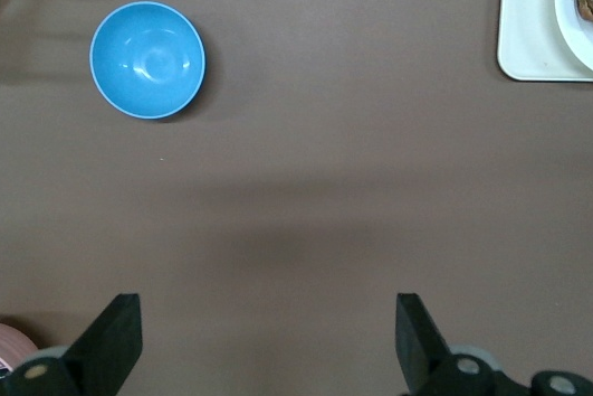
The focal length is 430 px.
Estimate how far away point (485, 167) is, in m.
0.563
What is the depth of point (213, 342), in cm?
59.4
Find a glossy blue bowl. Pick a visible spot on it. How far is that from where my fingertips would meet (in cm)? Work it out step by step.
Where the fingertips would meet: pixel (270, 303), depth ≈ 16.4 cm
Glossy blue bowl: pixel (145, 49), depth ≈ 53.9 cm
Ahead = object depth - fingertip depth = 53.9 - 16.4 = 37.5 cm
Right of the fingertips ≈ -17.9 cm
Down from the fingertips ≈ -17.4 cm
Distance = √(ahead² + right² + down²) = √(37.5² + (-17.9)² + (-17.4)²) = 45.0 cm
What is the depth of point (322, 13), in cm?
54.2
